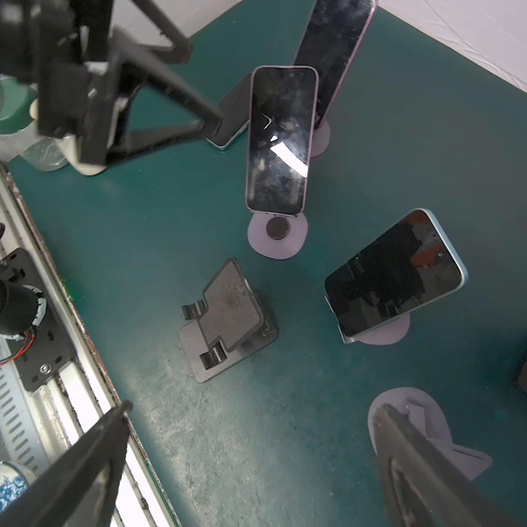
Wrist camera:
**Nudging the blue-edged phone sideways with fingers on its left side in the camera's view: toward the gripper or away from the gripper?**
Away from the gripper

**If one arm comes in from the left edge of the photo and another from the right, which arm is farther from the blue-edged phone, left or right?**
Left

